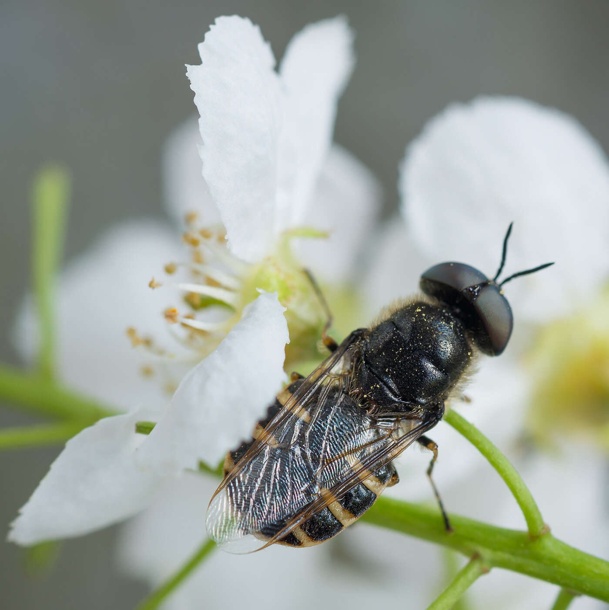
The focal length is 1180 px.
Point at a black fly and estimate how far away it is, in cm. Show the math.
Position in the image: (360, 415)
Opposite edges: (226, 544), (550, 263)
Apparent span = √((550 - 226)² + (544 - 263)²) = 429 px
Real span ≈ 1.1 cm
Depth = focal length × real span / apparent span = 1180 × 1.1 / 429 = 3.0 cm
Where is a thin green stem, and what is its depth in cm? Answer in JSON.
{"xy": [48, 254], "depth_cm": 4.1}
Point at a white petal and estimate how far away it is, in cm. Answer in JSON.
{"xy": [239, 130], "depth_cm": 3.0}
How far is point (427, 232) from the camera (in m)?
0.040
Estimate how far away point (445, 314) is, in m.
0.032
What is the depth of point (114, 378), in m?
0.047
